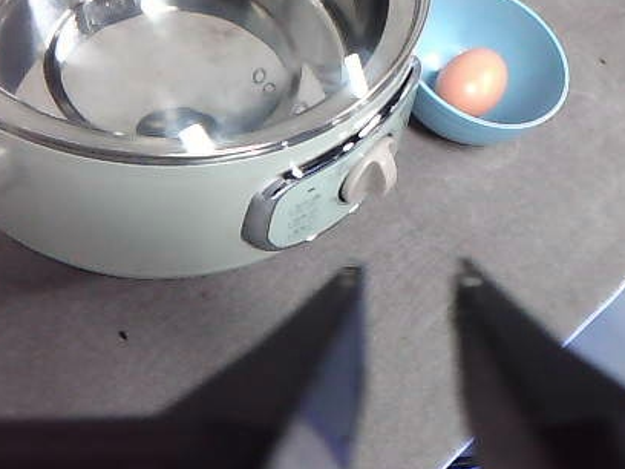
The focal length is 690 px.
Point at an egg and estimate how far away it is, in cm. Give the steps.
Position in the image: (471, 78)
Endpoints: (452, 59), (497, 103)
Size in pixels = √((497 - 452)² + (103 - 59)²) = 63 px
True size ≈ 4.3 cm
Distance from the camera = focal length × true size / size in pixels = 690 × 4.3 / 63 = 47.1 cm
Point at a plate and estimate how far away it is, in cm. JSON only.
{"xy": [538, 104], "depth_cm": 44.4}
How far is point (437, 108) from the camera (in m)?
0.43
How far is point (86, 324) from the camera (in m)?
0.35
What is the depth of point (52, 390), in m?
0.34
